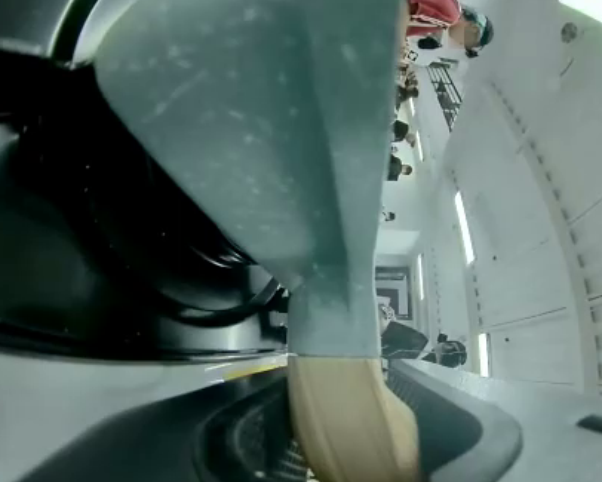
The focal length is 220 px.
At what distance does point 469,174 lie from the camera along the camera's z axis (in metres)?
3.178

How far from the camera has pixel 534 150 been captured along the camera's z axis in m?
1.548

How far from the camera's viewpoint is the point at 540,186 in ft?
4.607

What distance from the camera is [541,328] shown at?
1.378 meters

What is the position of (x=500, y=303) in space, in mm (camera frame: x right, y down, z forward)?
(2600, 817, 2156)

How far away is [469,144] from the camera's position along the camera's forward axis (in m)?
3.102

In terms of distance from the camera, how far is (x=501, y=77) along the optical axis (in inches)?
76.72

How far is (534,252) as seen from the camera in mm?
1595

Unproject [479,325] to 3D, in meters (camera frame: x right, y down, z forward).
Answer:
(2.703, 1.308, 2.603)

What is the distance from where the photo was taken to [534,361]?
4.565 feet

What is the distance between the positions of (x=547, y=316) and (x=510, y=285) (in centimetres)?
71.4

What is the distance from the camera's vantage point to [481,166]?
276.9 centimetres

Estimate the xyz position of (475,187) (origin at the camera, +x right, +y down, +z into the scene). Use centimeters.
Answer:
(285.7, -96.0, 299.7)
